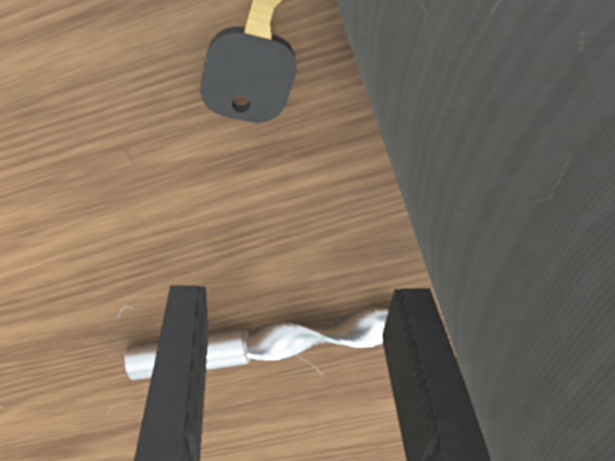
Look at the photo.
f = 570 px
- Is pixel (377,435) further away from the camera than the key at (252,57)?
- yes
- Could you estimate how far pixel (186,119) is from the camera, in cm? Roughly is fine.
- 12 cm
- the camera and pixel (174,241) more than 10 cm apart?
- yes
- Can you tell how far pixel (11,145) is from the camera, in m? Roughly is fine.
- 0.12 m
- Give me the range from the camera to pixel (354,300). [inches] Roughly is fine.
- 7 in
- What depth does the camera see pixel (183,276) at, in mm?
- 157 mm
